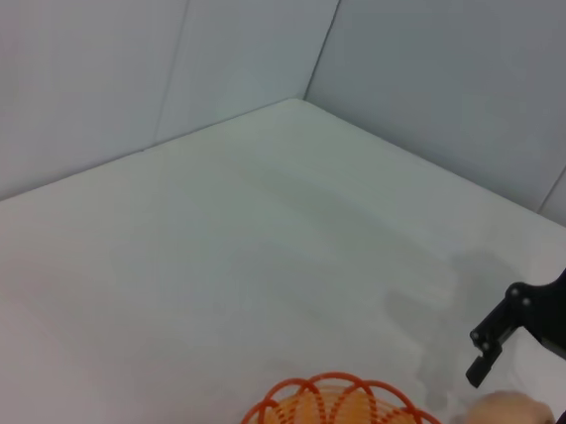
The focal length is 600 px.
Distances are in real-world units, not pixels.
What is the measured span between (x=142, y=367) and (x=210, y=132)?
1.289 feet

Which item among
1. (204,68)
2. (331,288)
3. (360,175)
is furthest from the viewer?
(360,175)

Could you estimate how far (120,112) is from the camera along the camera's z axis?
0.561 meters

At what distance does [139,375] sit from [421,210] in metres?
0.458

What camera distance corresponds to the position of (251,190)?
0.638m

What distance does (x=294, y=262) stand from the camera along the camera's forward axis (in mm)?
550

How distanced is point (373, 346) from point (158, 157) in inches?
11.72

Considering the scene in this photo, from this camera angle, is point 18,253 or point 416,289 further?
point 416,289

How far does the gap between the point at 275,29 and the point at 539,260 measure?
42.6 centimetres

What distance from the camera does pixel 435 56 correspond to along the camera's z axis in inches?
34.20

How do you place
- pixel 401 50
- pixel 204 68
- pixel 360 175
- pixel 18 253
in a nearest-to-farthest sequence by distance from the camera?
pixel 18 253, pixel 204 68, pixel 360 175, pixel 401 50

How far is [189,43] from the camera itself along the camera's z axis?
601mm

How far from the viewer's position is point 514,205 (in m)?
0.866

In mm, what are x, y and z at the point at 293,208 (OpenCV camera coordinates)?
(12, -4, 636)

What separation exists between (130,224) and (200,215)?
0.073 metres

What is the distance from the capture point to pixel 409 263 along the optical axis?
0.621 metres

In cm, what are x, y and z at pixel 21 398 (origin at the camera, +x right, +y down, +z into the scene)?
(-14.7, 10.5, 33.9)

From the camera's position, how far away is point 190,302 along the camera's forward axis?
454 mm

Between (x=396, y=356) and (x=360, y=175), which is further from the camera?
(x=360, y=175)

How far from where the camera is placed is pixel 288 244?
1.882 ft

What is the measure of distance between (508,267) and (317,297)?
28.0cm

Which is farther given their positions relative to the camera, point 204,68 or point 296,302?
point 204,68

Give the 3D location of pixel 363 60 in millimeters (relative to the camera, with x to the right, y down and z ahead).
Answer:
(121, -229, 917)
